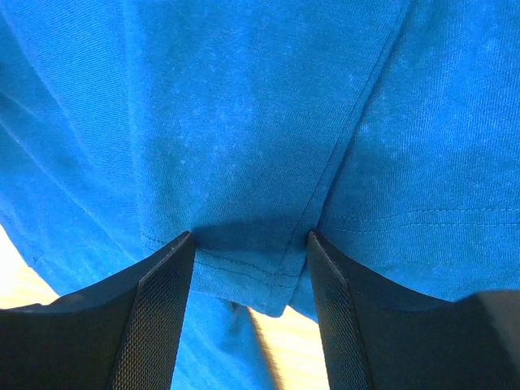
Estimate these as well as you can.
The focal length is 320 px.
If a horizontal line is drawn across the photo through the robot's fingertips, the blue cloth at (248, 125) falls above it.
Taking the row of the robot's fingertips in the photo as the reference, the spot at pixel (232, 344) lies below it.
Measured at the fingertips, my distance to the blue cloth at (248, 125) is 54 mm.
